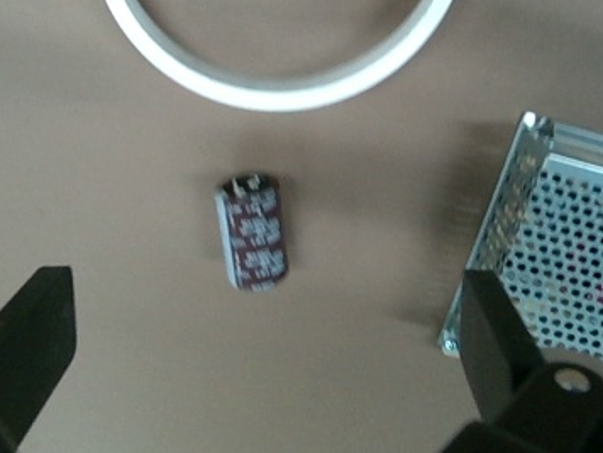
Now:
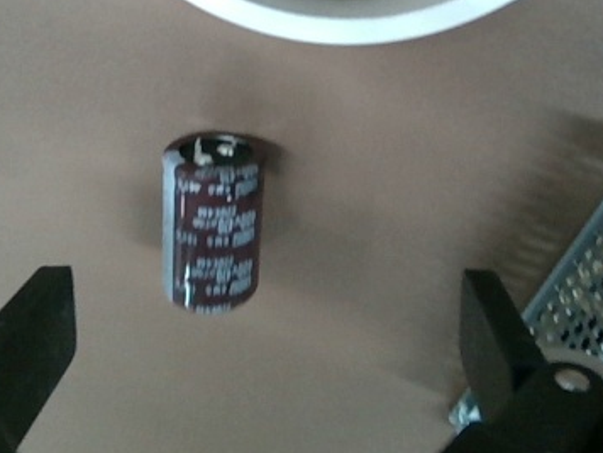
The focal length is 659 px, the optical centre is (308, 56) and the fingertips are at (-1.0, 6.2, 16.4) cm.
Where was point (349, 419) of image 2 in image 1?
[369, 355]
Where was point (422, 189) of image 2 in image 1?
[383, 186]
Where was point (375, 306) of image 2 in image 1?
[370, 270]
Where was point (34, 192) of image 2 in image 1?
[135, 233]
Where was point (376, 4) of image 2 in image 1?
[327, 76]
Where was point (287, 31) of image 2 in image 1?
[277, 105]
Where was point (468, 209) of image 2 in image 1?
[416, 194]
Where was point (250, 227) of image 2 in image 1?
[276, 230]
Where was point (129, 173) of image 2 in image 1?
[195, 210]
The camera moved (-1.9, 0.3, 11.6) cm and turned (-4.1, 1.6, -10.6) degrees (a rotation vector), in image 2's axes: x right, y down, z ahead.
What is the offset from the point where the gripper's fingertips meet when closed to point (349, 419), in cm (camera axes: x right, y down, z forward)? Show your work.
Match in image 1: (369, 355)
Lens distortion: small
With the camera's turn undone = (369, 355) rotated by (4.1, -1.6, 10.6) degrees = (299, 304)
Parallax in y = 304 - 419 = -115 px
Pixels from centre = 304 - 56 = 248 px
Depth = (focal length × move down - pixels from centre × move ahead) / parallax = (659 × 0.3 - 248 × 11.6) / (-115) = (197.7 - 2876.8) / (-115) = -2679.1 / (-115) = 23.3 cm
Right of the camera ≈ 1.5 cm
Down from the camera ≈ 13.0 cm
Offset = (right, down, depth) - fingertips = (1.5, 13.0, 23.3) - (-1.0, 6.2, 16.4) = (2.5, 6.8, 6.9) cm
If I closed now, would that point be between the fingertips? no
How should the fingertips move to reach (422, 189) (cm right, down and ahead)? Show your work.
Match in image 1: (383, 186)
Lens distortion: small
With the camera's turn undone = (383, 186) rotated by (4.1, -1.6, 10.6) degrees = (343, 147)
Parallax in x = 343 - 422 = -79 px
Pixels from centre = 343 - 308 = 35 px
Depth = (focal length × move right - pixels from centre × move ahead) / parallax = (659 × (-1.9) - 35 × 11.6) / (-79) = (-1252.1 - 406) / (-79) = -1658.1 / (-79) = 21.0 cm
Right of the camera = (x - centre x) × depth / focal length = (422 - 308) × 21.0 / 659 = 3.6 cm
Down from the camera = (y - centre y) × depth / focal length = (189 - 56) × 21.0 / 659 = 4.2 cm
Offset = (right, down, depth) - fingertips = (3.6, 4.2, 21.0) - (-1.0, 6.2, 16.4) = (4.6, -2.0, 4.6) cm
If I closed now, would that point be between the fingertips? no
